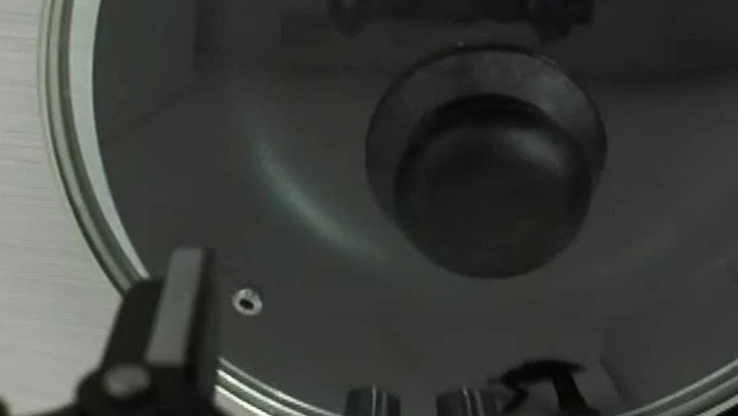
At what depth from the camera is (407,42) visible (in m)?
0.358

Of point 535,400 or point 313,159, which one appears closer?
point 535,400

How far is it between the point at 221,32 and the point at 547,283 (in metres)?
0.152

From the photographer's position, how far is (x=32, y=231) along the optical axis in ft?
1.441

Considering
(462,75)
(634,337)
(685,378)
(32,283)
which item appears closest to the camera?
(462,75)

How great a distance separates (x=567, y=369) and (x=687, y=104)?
0.328 ft

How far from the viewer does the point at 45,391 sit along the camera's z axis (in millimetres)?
479

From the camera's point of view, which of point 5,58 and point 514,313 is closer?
point 514,313

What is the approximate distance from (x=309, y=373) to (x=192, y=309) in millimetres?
214

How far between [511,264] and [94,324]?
0.938 ft

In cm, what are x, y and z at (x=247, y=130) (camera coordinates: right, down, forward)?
(-4.7, -3.0, 37.3)

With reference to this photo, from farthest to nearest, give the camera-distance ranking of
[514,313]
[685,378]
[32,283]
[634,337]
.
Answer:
[32,283] → [514,313] → [634,337] → [685,378]

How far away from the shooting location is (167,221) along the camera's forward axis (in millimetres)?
326

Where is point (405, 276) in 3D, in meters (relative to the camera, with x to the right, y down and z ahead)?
(0.014, 0.026, 0.379)

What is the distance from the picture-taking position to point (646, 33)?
33.7 cm

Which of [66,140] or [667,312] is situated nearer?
[66,140]

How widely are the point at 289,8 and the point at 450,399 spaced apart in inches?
6.05

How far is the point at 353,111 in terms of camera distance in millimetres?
371

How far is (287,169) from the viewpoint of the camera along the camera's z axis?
38.0 centimetres

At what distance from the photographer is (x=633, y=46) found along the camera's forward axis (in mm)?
341

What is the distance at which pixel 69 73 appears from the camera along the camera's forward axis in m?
0.271

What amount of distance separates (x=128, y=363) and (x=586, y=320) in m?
0.257

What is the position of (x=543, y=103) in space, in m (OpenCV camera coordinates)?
(0.040, -0.024, 0.226)
